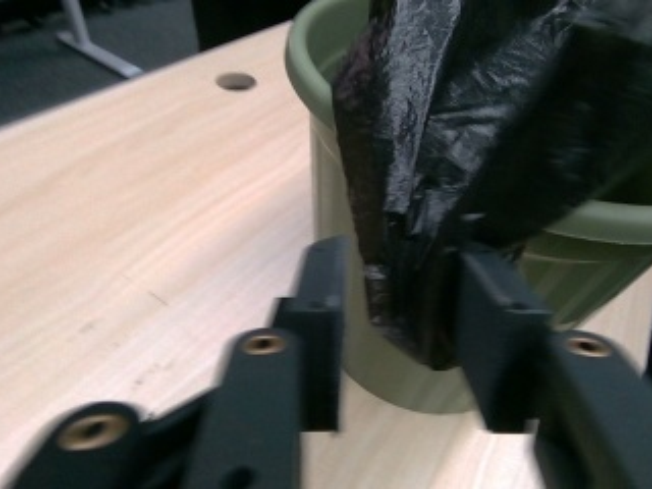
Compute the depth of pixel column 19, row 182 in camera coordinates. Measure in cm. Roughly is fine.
Approximately 41 cm.

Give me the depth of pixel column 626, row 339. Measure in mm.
Approximately 335 mm.

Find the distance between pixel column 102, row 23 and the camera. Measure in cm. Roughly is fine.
Approximately 218 cm.

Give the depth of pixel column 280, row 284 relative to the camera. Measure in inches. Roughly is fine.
Approximately 14 in.

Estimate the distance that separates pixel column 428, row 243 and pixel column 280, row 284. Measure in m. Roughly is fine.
Approximately 0.26 m.

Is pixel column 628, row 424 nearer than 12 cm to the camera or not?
Yes.

